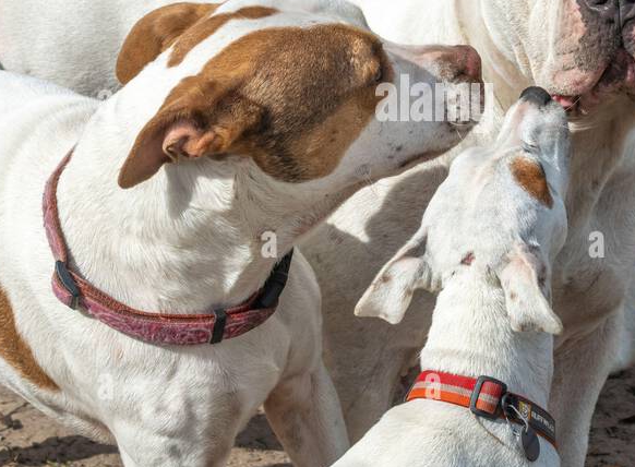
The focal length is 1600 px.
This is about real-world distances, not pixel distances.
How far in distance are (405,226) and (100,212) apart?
77 cm

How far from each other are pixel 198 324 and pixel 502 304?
645 millimetres

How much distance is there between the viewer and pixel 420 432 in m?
3.18

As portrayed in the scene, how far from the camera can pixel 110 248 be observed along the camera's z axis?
340 cm

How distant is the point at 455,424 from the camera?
3.17m

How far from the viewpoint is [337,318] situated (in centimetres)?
387

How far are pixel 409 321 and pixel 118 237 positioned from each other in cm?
77

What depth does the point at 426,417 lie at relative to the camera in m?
3.20

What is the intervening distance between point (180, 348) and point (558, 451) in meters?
0.93

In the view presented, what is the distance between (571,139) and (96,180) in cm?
105

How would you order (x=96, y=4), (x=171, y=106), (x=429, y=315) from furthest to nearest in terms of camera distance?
(x=96, y=4), (x=429, y=315), (x=171, y=106)

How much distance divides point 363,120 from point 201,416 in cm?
71

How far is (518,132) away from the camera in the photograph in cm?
329

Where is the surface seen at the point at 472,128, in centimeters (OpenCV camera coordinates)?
(34, -23, 345)

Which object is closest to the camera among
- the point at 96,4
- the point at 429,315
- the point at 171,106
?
the point at 171,106

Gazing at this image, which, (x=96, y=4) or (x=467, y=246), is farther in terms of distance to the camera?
(x=96, y=4)

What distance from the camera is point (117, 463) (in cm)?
477

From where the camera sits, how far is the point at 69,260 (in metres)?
3.44

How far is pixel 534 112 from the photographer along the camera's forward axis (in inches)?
131

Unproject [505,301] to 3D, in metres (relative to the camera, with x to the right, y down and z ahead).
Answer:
(0.37, 0.13, 3.15)

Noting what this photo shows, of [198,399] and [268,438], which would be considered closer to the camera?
[198,399]

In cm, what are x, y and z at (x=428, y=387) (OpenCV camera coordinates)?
(22, 31, 322)
